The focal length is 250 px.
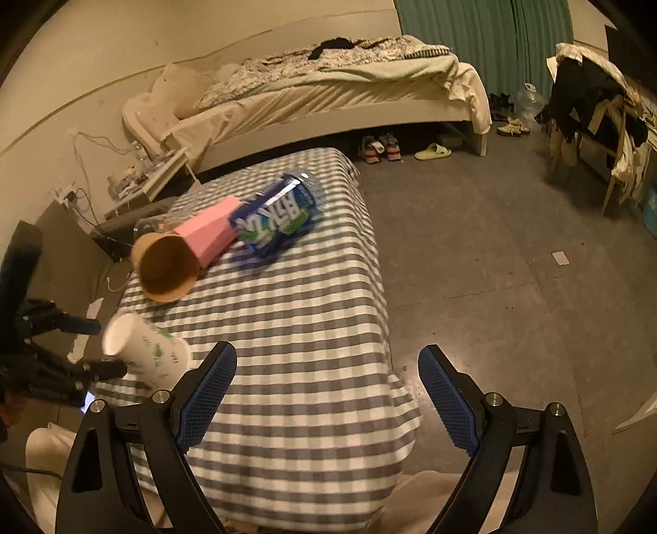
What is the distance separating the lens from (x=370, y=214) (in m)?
1.112

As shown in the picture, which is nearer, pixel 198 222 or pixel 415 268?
pixel 198 222

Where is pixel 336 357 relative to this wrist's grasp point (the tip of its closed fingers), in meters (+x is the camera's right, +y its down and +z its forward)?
(0.006, 0.032, 0.075)

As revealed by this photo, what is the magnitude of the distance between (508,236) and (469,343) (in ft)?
1.753

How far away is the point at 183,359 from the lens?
0.728ft

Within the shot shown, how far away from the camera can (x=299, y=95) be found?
1.080 m

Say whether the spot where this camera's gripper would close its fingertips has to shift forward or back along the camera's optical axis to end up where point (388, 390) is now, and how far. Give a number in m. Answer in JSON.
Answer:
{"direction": "forward", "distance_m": 0.052}

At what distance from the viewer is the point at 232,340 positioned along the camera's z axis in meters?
0.237

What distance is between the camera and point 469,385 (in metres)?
0.074

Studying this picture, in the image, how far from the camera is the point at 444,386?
0.266 feet

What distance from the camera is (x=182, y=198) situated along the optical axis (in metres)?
0.503

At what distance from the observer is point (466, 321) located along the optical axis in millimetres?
703

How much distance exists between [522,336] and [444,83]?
1.254m

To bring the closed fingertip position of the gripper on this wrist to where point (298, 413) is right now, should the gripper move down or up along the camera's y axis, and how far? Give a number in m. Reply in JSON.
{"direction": "down", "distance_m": 0.073}

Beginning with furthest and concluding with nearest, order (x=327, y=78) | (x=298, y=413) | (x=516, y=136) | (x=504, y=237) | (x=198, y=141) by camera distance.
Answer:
1. (x=516, y=136)
2. (x=198, y=141)
3. (x=327, y=78)
4. (x=504, y=237)
5. (x=298, y=413)

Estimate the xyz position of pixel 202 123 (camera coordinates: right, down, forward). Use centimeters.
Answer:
(-73.5, -89.4, 114.9)

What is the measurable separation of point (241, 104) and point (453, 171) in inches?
48.94

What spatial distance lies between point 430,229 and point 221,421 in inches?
39.54

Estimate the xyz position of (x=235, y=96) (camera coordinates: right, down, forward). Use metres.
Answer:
(-0.536, -1.031, 1.116)

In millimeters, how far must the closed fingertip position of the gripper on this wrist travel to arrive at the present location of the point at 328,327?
95

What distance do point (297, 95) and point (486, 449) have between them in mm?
1448

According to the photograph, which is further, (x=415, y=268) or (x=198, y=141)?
(x=198, y=141)

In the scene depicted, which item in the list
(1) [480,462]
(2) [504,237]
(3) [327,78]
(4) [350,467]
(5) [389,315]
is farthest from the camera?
(3) [327,78]

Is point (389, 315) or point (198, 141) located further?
point (198, 141)

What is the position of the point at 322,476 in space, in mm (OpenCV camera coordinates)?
(-4, 147, 142)

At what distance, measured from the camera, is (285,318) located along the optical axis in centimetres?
24.0

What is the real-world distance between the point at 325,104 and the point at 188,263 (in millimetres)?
1214
